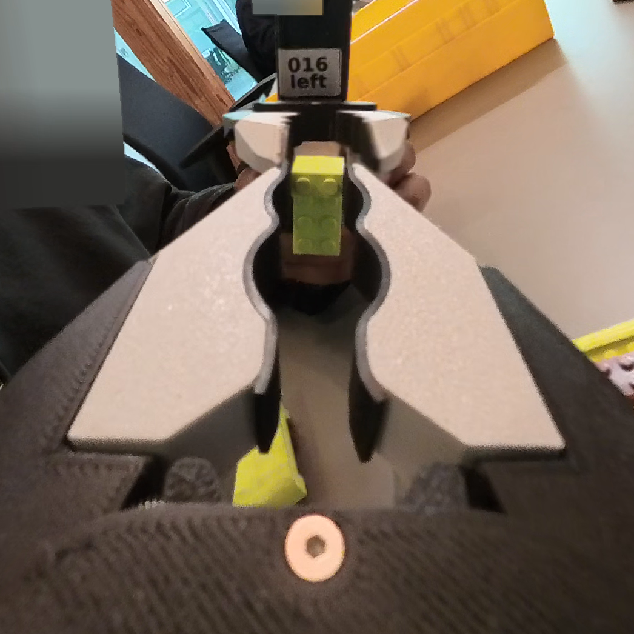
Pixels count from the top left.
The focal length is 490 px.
Query: how about the surface at (607, 344), is it farther than 0.3 m from the camera
Result: No.
Query: For this image, determine the depth of the surface at (479, 165). Roughly is fine.
Result: ~0.34 m.
Query: How far does the yellow plastic bin at (448, 19) lie from the point of view of this shot? Roughly is fine.
Result: ~0.40 m.
Query: Distance, the surface at (607, 344) to the yellow plastic bin at (448, 19)? Roughly is fine.
Result: ~0.35 m.
